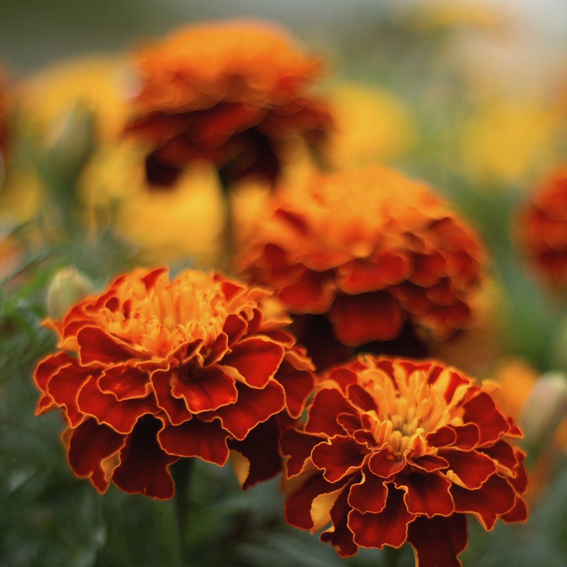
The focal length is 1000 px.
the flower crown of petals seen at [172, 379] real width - 0.047 m
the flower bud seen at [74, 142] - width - 0.010 m
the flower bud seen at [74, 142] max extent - 0.019 m
